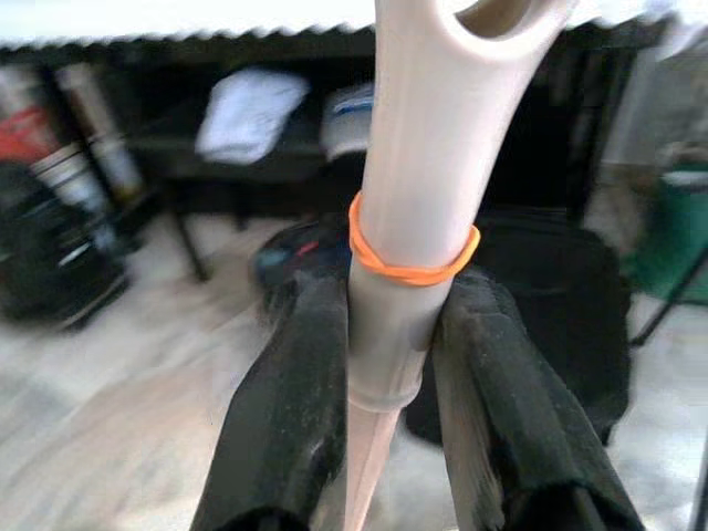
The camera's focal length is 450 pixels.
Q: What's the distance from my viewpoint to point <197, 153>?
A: Approx. 0.934 m.
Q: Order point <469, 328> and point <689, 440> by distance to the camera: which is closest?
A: Point <469, 328>.
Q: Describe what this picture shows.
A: Two dark gripper fingers hold a long, pale, smooth handle with an orange band around it, in front of a blurry room with a dark table or shelf, dark bags and a light floor.
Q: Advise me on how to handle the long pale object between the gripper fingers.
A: Grip it firmly around its shaft.
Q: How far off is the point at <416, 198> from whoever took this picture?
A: Approx. 0.068 m.
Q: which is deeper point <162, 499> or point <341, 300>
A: Point <162, 499>.
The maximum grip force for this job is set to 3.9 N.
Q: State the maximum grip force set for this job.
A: The maximum grip force is 3.9 N.
